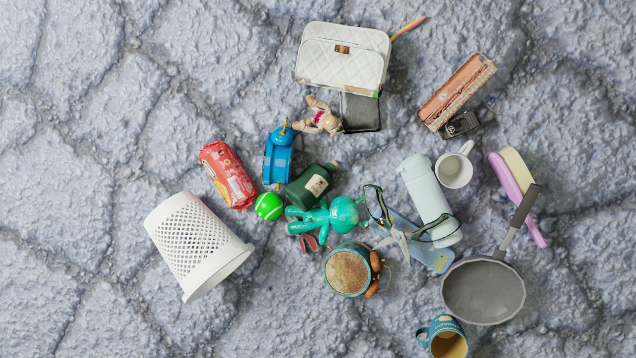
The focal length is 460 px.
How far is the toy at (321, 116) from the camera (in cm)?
99.9
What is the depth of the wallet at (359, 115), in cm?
100.7
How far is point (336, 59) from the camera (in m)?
0.925
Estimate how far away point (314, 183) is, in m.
0.990
